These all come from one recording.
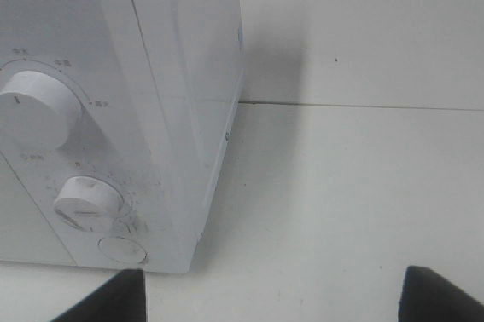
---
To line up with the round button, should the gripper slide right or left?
left
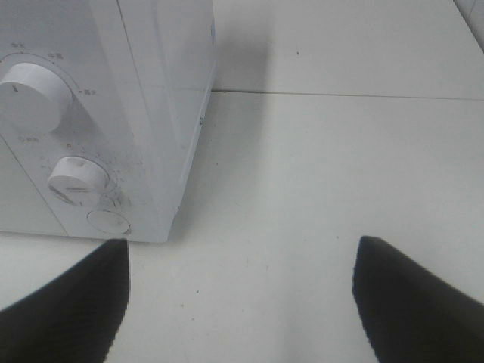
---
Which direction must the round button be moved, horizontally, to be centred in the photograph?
right
